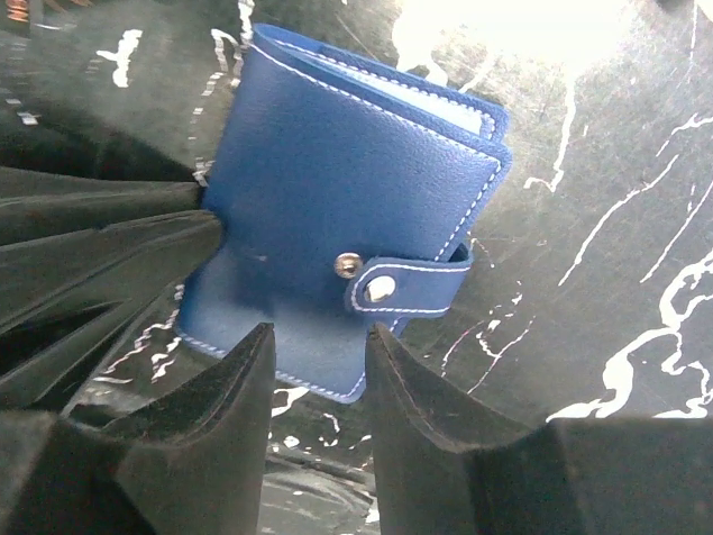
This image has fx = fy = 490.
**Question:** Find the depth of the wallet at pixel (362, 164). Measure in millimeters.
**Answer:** 134 millimeters

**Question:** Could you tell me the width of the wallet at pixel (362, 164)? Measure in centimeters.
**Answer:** 8.3 centimeters

